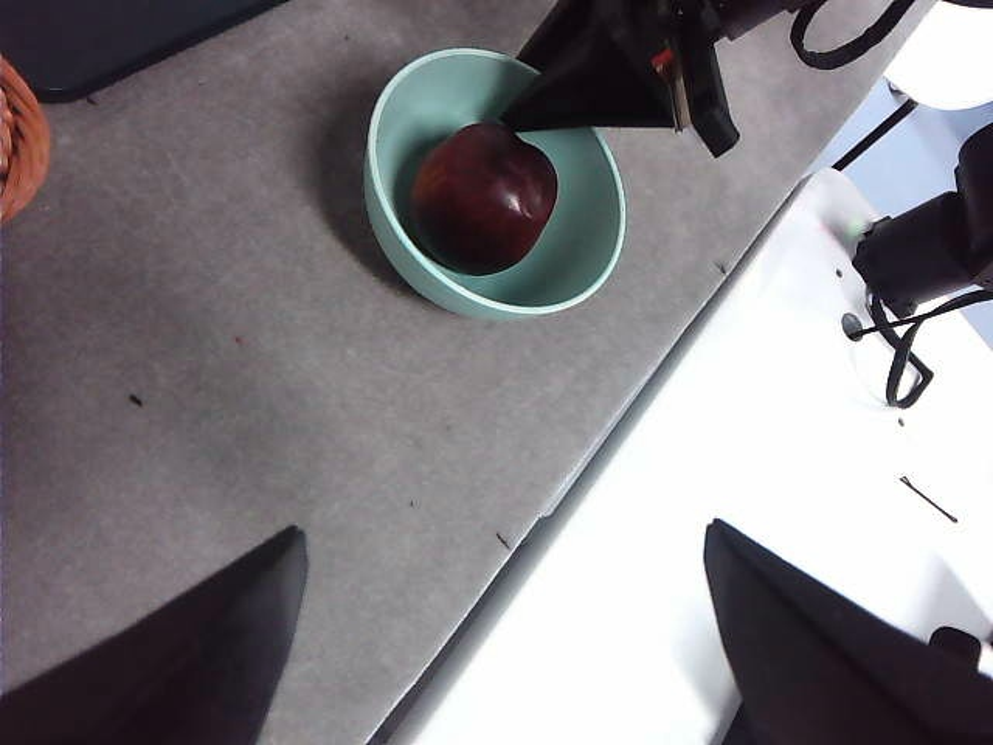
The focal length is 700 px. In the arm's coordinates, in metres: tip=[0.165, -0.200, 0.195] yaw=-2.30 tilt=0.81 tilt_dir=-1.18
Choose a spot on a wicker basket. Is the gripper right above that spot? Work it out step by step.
Wicker basket: pixel (25, 146)
Spot straight below the gripper: (323, 595)
Error right in the picture ~ -0.111 m
Error up in the picture ~ 0.120 m
Picture right, in the arm's axes = (cos(yaw), sin(yaw)) = (cos(-2.30), sin(-2.30)) = (-0.666, -0.746)
Picture up, in the arm's axes = (-sin(yaw), cos(yaw)) = (0.746, -0.666)
Move = error right * picture right + error up * picture up = -0.111 * (-0.666, -0.746) + 0.120 * (0.746, -0.666) = (0.163, 0.003) m
Goal = tip + move = (0.165, -0.200) + (0.163, 0.003) = (0.328, -0.197) m
Distance to move = sqrt(0.163**2 + 0.003**2) = 0.163 m
Lined up (within 0.02 m)? 0.163 >= 0.02, so no
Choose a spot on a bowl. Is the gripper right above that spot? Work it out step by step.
Bowl: pixel (450, 89)
Spot straight below the gripper: (323, 595)
Error right in the picture ~ 0.028 m
Error up in the picture ~ 0.213 m
Picture right, in the arm's axes = (cos(yaw), sin(yaw)) = (cos(-2.30), sin(-2.30)) = (-0.666, -0.746)
Picture up, in the arm's axes = (-sin(yaw), cos(yaw)) = (0.746, -0.666)
Move = error right * picture right + error up * picture up = 0.028 * (-0.666, -0.746) + 0.213 * (0.746, -0.666) = (0.140, -0.163) m
Goal = tip + move = (0.165, -0.200) + (0.140, -0.163) = (0.305, -0.363) m
Distance to move = sqrt(0.140**2 + (-0.163)**2) = 0.215 m
Lined up (within 0.02 m)? 0.215 >= 0.02, so no
